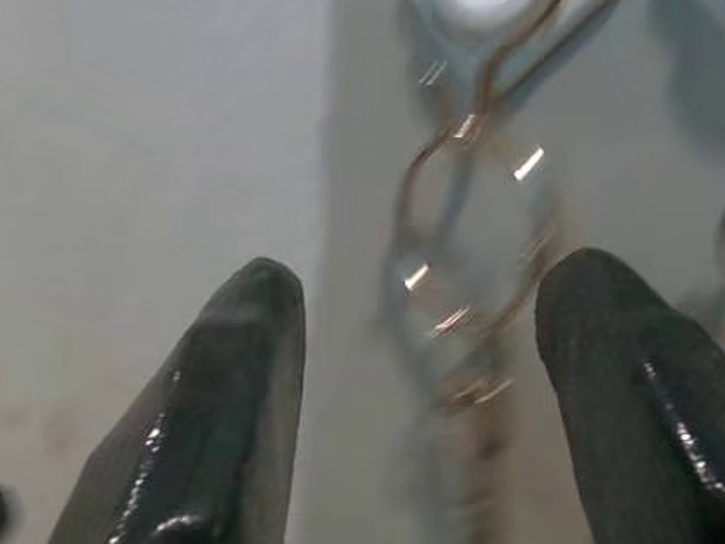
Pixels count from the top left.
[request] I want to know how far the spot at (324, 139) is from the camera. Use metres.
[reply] 0.184 metres
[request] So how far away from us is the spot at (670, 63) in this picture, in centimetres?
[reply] 12.0 centimetres
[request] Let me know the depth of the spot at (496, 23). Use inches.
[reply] 5.5 inches
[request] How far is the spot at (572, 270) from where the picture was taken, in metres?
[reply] 0.103 metres
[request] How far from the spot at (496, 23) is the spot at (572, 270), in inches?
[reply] 2.4 inches
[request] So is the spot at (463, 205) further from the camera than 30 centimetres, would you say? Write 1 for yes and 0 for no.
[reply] 0
